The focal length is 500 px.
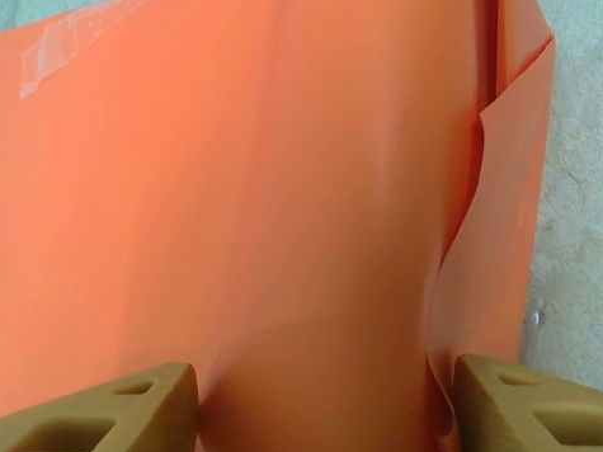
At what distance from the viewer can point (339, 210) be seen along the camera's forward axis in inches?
3.02

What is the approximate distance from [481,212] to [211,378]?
5.8 centimetres

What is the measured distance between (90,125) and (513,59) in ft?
0.346

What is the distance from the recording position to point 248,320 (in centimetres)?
8.5

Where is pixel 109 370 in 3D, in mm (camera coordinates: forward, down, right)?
(115, 33, -43)

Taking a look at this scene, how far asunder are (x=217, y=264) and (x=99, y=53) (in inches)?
2.96

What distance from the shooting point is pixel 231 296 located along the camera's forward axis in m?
0.093

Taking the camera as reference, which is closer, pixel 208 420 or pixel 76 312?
pixel 208 420

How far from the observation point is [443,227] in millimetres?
79

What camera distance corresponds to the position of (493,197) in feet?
0.304

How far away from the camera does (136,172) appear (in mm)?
120

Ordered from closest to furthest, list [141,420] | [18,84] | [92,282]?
[141,420], [92,282], [18,84]

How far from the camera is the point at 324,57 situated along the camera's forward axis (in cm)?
8.0

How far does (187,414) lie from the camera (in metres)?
0.088

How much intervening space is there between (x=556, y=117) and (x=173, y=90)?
101 mm

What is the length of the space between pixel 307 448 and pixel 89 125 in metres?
0.101

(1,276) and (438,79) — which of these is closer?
(438,79)

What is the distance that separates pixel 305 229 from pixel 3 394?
107 millimetres

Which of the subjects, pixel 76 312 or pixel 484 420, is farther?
pixel 76 312

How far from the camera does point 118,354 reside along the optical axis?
0.114 m

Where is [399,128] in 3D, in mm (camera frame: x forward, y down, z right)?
(75, -15, 15)

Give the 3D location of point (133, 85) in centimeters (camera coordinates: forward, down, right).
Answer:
(12.6, -3.6, -4.3)

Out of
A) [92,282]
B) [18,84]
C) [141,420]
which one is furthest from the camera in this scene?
[18,84]
